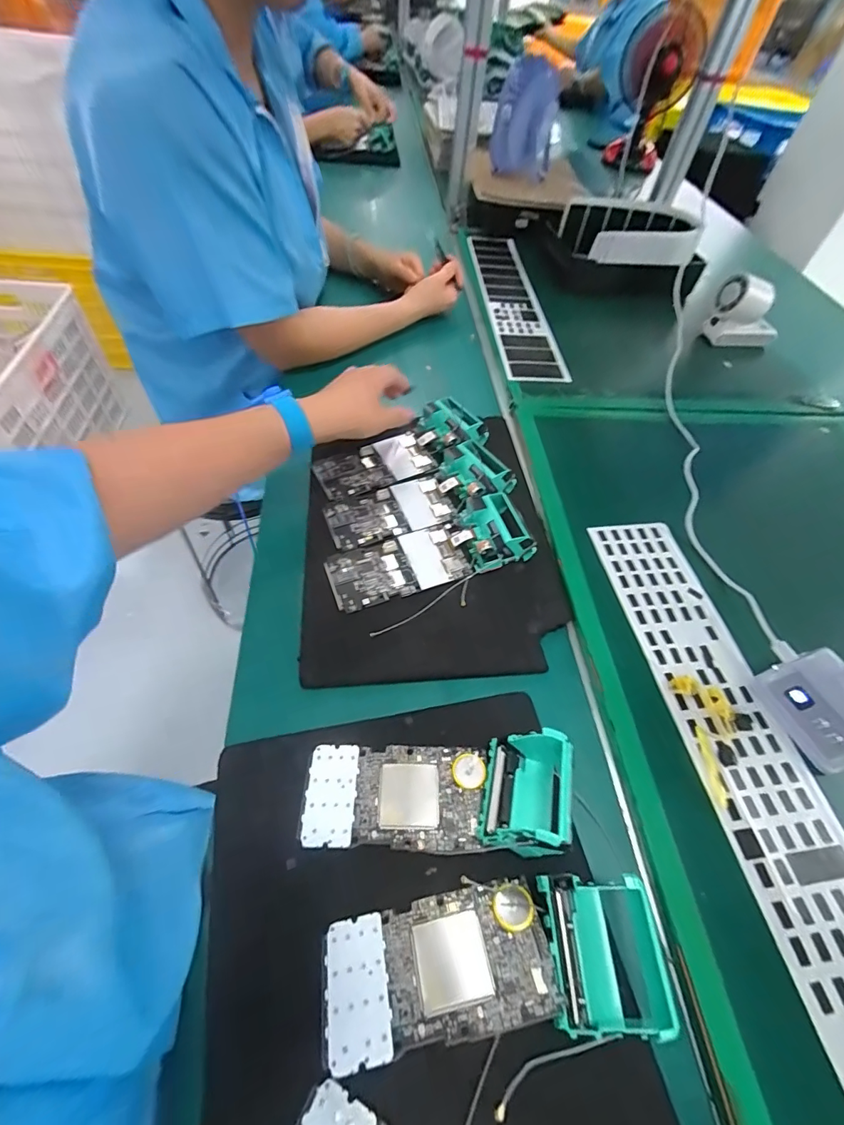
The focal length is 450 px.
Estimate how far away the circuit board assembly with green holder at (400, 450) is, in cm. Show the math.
Endpoints: (325, 494), (478, 418)
Actual span ≈ 19.6 cm
Span in the image = √((478 − 325)² + (494 − 418)²) = 171 px
Distance from the camera = focal length × actual span / span in the image = 450 × 19.6 / 171 = 51.6 cm
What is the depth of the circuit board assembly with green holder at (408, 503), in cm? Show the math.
Endpoints: (332, 539), (500, 463)
Actual span ≈ 19.5 cm
Span in the image = √((500 − 332)² + (539 − 463)²) = 184 px
Distance from the camera = focal length × actual span / span in the image = 450 × 19.5 / 184 = 47.7 cm
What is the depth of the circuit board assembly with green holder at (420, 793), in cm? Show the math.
Endpoints: (303, 795), (572, 795)
Actual span ≈ 18.0 cm
Span in the image = 572 − 303 = 269 px
Distance from the camera = focal length × actual span / span in the image = 450 × 18.0 / 269 = 30.1 cm
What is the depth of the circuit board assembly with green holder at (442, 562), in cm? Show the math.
Endpoints: (329, 582), (523, 522)
Actual span ≈ 19.7 cm
Span in the image = √((523 − 329)² + (582 − 522)²) = 203 px
Distance from the camera = focal length × actual span / span in the image = 450 × 19.7 / 203 = 43.7 cm
